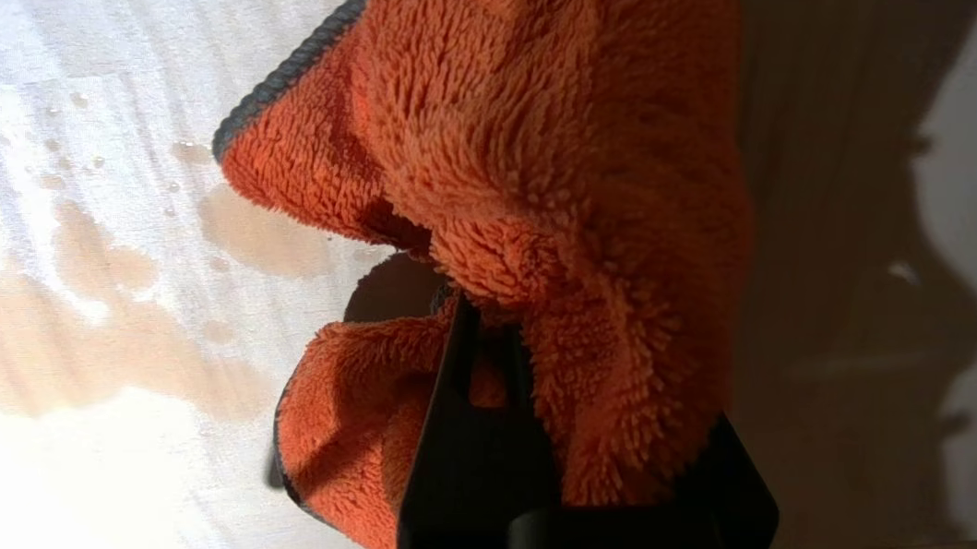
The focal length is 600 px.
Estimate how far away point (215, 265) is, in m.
0.152
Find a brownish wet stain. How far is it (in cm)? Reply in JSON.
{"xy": [268, 242], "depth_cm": 15.0}
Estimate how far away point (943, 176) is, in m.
0.148
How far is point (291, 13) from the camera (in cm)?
12.4
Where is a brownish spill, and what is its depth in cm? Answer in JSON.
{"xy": [190, 152], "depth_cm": 13.8}
